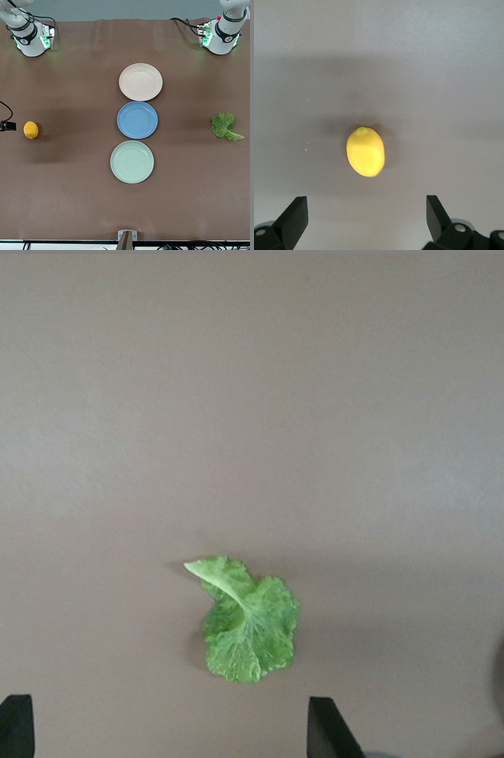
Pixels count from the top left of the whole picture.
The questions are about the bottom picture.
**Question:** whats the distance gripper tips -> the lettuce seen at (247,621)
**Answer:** 38.3 centimetres

